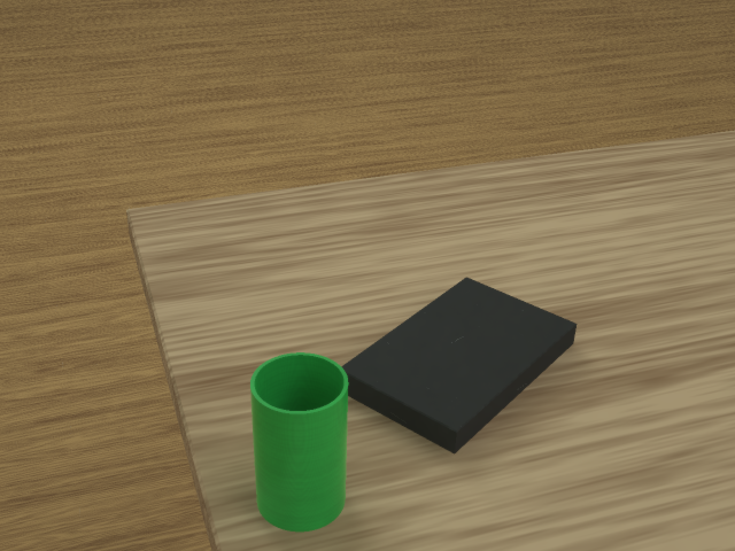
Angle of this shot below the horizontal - 32°
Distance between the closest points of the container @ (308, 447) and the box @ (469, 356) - 6 cm
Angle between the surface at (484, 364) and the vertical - 90°
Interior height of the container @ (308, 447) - 8 cm
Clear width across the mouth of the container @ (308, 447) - 5 cm
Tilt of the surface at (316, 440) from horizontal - 90°
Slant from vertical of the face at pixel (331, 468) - 0°
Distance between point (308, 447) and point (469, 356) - 18 cm
